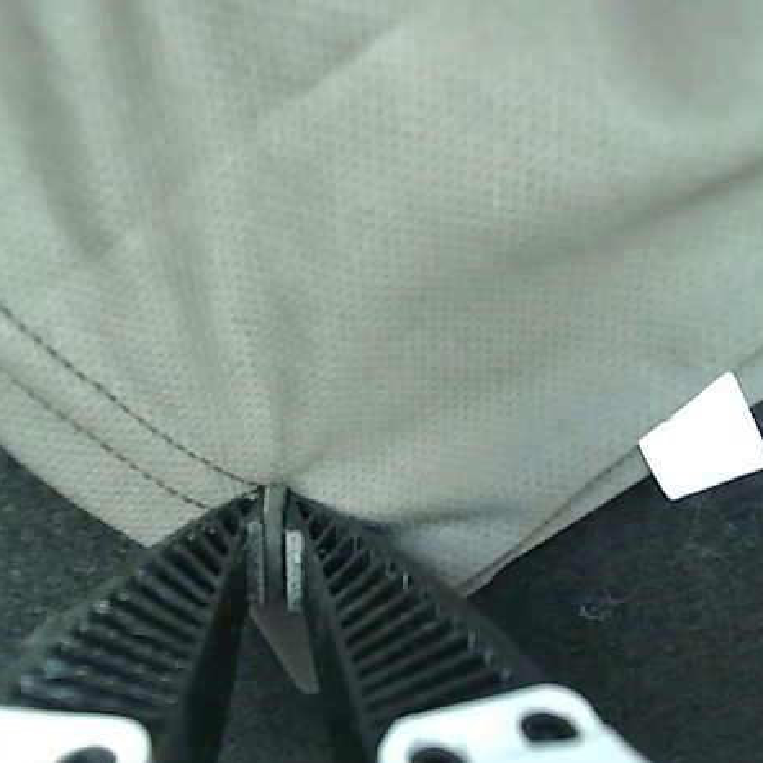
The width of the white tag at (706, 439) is 2.1 centimetres.
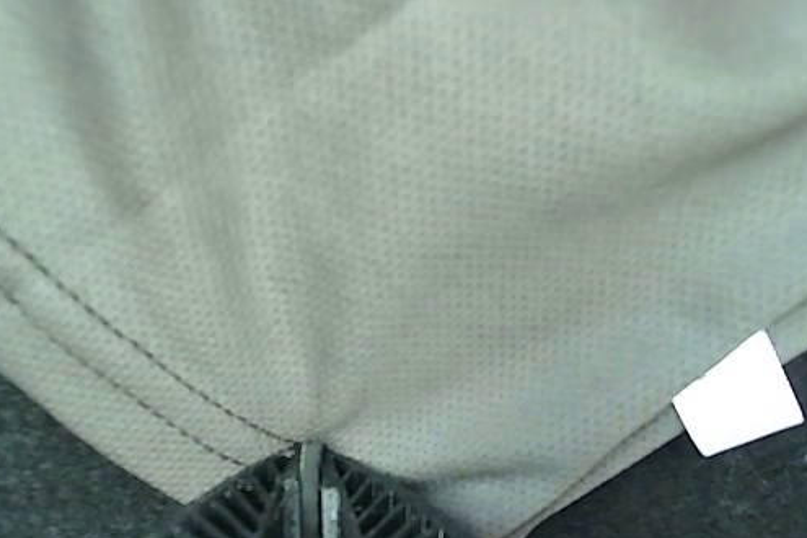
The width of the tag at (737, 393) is 2.1 centimetres.
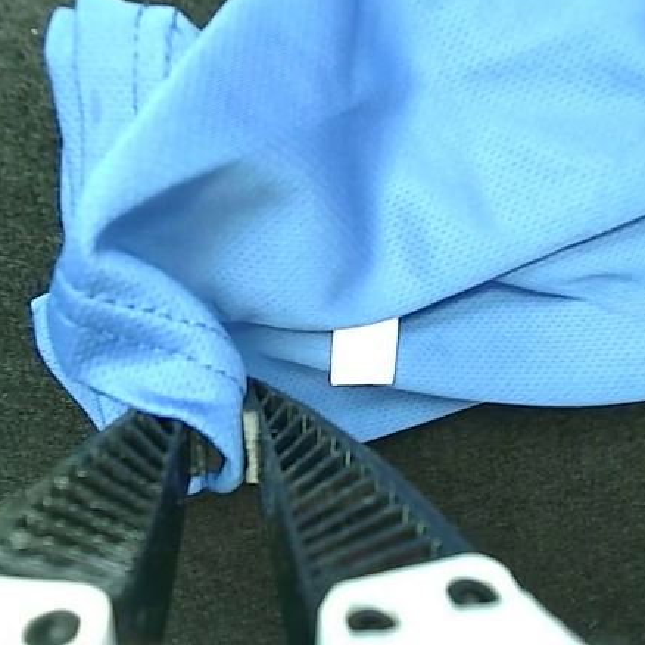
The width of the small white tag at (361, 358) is 1.5 centimetres.
